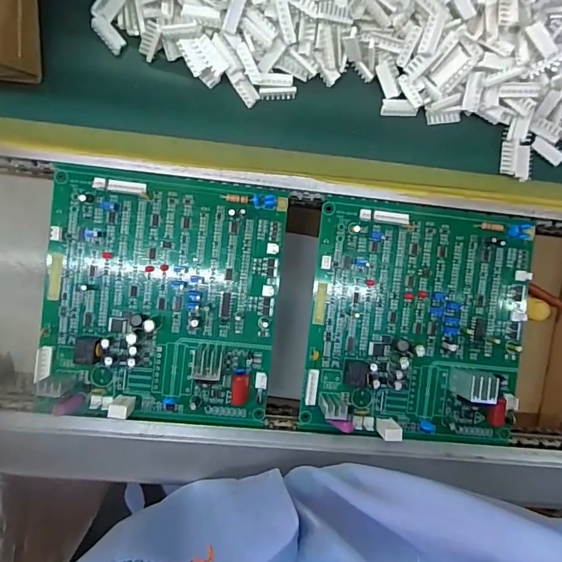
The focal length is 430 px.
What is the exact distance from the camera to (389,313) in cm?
34.8

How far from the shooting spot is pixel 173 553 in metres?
0.27

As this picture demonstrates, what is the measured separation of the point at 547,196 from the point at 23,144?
40.0cm

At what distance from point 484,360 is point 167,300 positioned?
0.26 meters

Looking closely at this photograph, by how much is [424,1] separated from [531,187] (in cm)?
16.1

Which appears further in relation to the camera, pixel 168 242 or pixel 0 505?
pixel 0 505

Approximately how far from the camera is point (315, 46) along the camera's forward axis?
1.022 feet

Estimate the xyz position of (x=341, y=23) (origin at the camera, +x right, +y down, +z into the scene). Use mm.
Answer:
(43, -184, 305)

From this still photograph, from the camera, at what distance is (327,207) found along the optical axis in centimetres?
34.2

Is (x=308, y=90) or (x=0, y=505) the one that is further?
(x=0, y=505)

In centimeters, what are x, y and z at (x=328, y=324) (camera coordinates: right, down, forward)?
(3.8, 3.5, 34.5)

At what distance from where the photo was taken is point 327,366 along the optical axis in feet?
1.14

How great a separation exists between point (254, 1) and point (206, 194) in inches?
5.31

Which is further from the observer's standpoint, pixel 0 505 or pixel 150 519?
pixel 0 505

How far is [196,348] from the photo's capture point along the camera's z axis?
0.34 meters

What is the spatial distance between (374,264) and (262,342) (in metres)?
0.11

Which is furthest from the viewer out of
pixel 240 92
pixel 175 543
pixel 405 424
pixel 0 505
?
pixel 0 505

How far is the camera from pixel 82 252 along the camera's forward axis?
0.33 m

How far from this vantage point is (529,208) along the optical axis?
1.140 ft

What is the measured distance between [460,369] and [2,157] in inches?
15.66

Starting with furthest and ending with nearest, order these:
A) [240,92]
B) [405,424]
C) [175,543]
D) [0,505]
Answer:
[0,505]
[405,424]
[240,92]
[175,543]

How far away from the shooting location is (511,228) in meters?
0.34

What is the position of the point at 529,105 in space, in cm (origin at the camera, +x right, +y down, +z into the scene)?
(18.5, -13.1, 31.9)
